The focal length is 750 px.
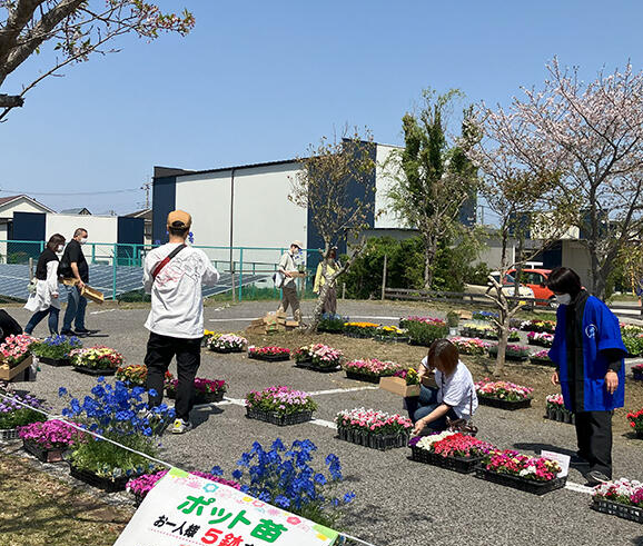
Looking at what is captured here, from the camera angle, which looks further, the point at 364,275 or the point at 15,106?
the point at 364,275

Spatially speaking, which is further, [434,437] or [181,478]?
[434,437]

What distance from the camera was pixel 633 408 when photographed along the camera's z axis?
10.0 m

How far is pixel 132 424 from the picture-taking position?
5897 millimetres

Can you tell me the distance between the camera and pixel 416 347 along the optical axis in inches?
596

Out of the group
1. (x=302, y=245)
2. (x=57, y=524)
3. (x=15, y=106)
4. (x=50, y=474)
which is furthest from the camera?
(x=302, y=245)

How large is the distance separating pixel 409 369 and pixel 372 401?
0.94 m

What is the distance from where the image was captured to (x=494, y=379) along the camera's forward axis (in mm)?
11547

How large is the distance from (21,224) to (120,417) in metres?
52.5

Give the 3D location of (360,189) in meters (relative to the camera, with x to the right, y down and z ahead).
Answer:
(1.98, -4.17, 37.34)

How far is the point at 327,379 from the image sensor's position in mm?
11624

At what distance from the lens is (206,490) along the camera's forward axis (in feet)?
10.3

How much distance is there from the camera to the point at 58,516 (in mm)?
5120

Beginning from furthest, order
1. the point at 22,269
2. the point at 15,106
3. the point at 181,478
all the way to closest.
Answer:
the point at 22,269 > the point at 15,106 > the point at 181,478

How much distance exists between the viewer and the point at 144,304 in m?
23.5

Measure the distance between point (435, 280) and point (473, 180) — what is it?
463 cm

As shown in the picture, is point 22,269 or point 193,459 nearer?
point 193,459

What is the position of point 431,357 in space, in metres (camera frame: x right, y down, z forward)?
(1.01, 0.78, 6.89)

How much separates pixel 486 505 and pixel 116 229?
53.2m

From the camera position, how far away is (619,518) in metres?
5.49

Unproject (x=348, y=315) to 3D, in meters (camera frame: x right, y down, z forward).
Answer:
(0.83, 1.29, 22.75)

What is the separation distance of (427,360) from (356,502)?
1.80 meters

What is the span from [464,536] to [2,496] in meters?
3.33
